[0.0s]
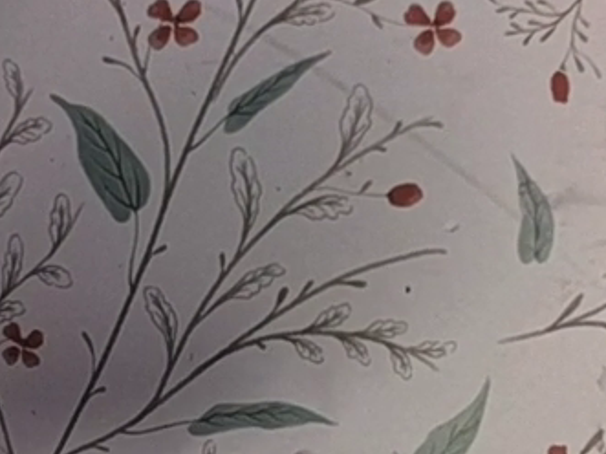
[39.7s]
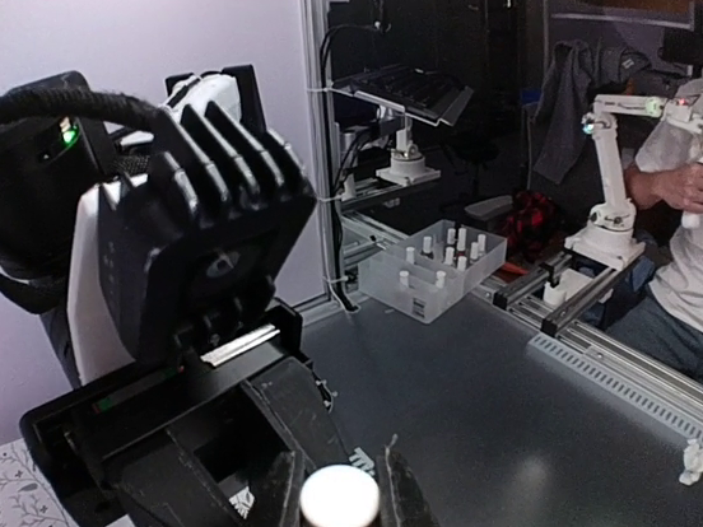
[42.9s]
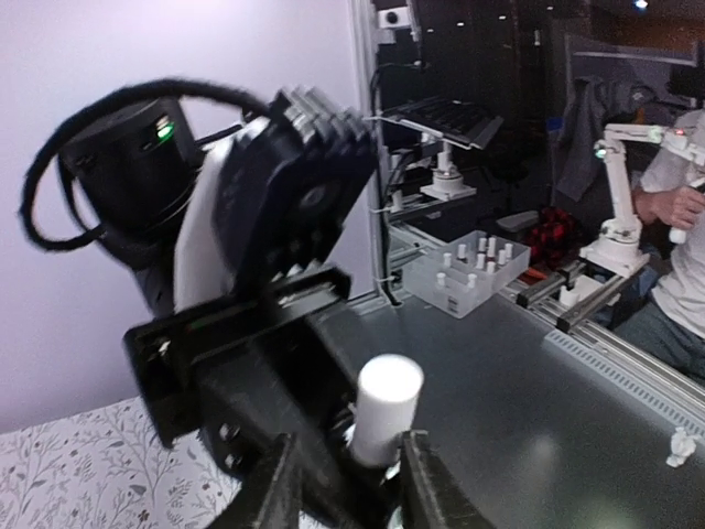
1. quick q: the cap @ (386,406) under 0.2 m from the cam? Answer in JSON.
{"answer": true}
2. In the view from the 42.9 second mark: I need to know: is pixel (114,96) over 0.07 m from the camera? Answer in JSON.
{"answer": true}
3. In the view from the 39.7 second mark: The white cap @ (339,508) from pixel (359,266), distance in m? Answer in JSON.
{"answer_m": 0.752}
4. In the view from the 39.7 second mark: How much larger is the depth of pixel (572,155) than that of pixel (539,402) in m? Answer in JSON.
{"answer_m": 0.787}
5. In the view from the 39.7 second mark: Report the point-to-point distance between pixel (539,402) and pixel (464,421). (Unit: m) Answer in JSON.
{"answer_m": 0.115}
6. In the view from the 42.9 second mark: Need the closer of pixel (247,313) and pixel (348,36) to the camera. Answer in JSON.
{"answer": "pixel (247,313)"}
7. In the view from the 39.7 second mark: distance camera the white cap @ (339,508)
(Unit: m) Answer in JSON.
{"answer_m": 0.071}
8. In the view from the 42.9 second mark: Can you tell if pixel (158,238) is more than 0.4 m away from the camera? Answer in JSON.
{"answer": false}
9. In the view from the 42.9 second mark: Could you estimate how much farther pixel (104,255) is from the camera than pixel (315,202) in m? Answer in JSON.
{"answer_m": 0.450}
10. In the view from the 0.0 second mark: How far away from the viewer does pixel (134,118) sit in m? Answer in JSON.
{"answer_m": 0.143}
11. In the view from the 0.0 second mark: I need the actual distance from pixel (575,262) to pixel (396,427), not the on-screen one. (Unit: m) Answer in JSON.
{"answer_m": 0.062}
